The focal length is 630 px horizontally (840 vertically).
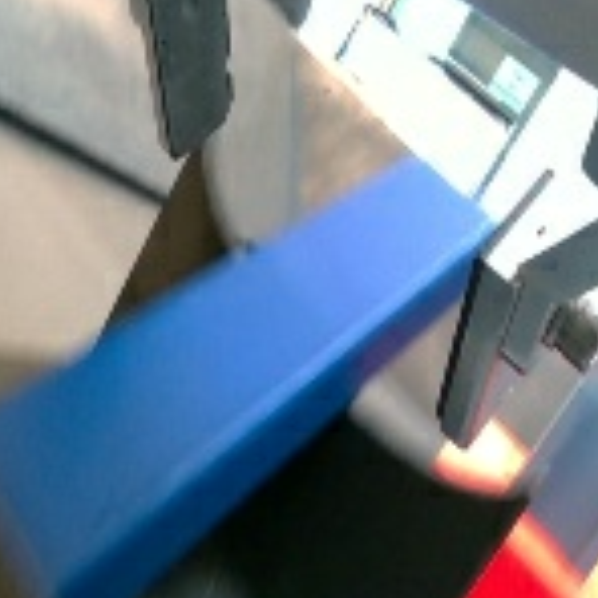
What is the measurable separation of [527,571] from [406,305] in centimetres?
11.0

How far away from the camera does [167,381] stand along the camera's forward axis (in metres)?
0.12

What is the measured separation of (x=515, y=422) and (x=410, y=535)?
429mm

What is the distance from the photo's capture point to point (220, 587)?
0.16 metres

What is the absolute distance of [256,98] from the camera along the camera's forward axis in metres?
0.60

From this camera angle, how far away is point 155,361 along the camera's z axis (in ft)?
0.41

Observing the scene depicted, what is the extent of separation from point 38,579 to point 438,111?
2737 millimetres

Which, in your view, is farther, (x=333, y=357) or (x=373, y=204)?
(x=373, y=204)

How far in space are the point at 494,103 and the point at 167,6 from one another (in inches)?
106.68

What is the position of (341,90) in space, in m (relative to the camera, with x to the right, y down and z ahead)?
(0.044, -0.163, 0.679)

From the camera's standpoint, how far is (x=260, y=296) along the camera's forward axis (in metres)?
0.14

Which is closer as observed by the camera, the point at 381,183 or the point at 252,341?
the point at 252,341

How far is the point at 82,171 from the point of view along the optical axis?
0.37m

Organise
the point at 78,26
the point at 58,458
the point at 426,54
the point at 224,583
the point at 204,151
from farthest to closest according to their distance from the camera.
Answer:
the point at 426,54, the point at 78,26, the point at 204,151, the point at 224,583, the point at 58,458

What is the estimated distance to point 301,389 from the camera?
13.2cm

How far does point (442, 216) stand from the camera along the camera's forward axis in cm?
18.0

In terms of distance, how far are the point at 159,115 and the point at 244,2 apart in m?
0.46

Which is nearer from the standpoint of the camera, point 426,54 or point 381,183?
point 381,183

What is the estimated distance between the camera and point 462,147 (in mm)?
2619

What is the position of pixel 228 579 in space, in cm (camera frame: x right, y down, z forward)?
(-1.9, 5.7, 16.6)

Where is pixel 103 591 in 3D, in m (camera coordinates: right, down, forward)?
(-0.034, 0.038, 0.105)

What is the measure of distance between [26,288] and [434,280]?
0.14 meters

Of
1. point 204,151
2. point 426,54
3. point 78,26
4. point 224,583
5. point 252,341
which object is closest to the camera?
point 252,341
